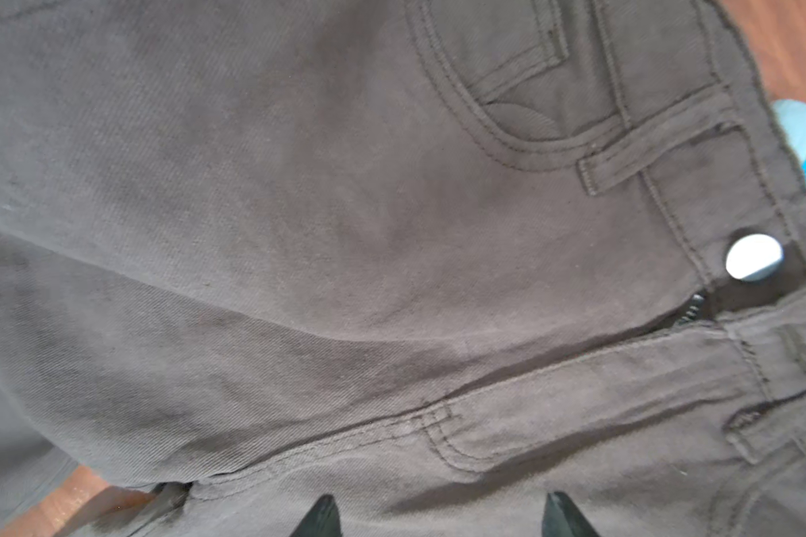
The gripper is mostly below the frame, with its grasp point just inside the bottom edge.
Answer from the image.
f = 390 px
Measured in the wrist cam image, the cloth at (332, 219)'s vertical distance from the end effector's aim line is 4.5 centimeters up.
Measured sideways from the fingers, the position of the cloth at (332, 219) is 5.0 centimeters to the left.
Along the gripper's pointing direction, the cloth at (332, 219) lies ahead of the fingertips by 9.4 centimeters.
